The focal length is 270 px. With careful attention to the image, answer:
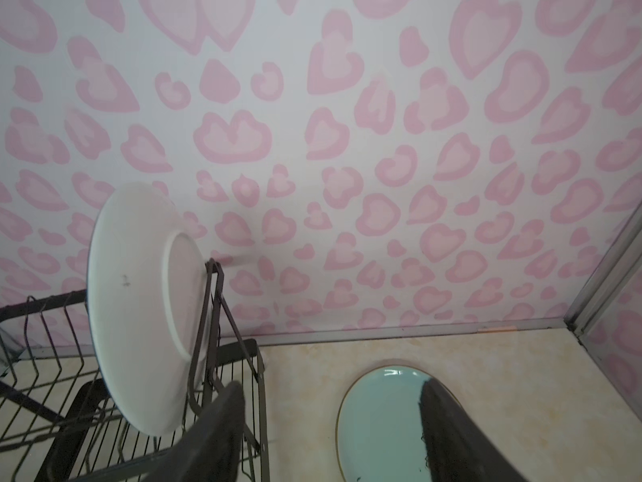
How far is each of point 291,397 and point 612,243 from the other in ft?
1.945

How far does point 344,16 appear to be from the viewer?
0.944 feet

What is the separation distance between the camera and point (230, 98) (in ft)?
1.096

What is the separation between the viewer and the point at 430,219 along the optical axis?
0.419 meters

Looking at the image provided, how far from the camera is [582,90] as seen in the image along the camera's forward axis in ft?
1.025

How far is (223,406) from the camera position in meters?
0.081

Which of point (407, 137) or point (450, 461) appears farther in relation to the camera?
point (407, 137)

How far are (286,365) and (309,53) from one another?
18.28 inches

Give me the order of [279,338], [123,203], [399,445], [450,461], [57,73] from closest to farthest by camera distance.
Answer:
[450,461] < [123,203] < [57,73] < [399,445] < [279,338]

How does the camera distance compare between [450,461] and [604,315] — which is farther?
[604,315]

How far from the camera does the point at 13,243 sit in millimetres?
457

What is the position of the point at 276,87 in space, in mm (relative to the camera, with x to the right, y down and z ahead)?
(-53, -172, 326)

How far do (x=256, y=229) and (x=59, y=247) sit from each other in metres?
0.333

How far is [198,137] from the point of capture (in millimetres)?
361

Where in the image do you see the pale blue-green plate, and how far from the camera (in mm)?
(379, 416), 425 mm

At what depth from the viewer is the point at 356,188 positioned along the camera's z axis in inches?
15.53

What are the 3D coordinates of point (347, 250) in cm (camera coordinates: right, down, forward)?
(4.5, 1.5, 45.7)

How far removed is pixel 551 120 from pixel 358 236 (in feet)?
0.945
